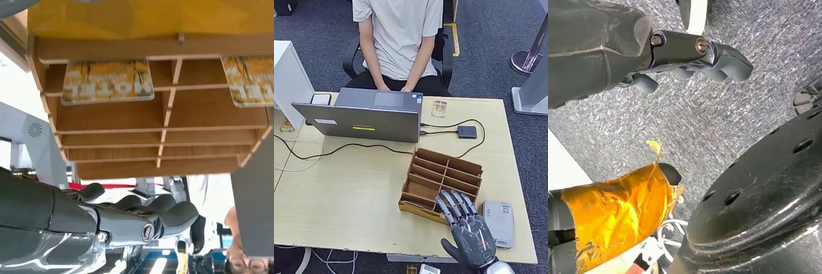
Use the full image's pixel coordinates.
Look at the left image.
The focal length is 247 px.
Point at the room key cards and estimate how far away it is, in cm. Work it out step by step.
Pixel: (108, 81)
Edge pixels: (63, 84), (151, 78)
Apparent size = sqrt((151 - 63)^2 + (84 - 78)^2) = 88 px
Physical size: about 5.4 cm
Depth = focal length * physical size / apparent size = 247 * 5.4 / 88 = 15.2 cm
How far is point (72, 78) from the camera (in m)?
0.155
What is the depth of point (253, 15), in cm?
16.8
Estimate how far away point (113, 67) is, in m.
0.163
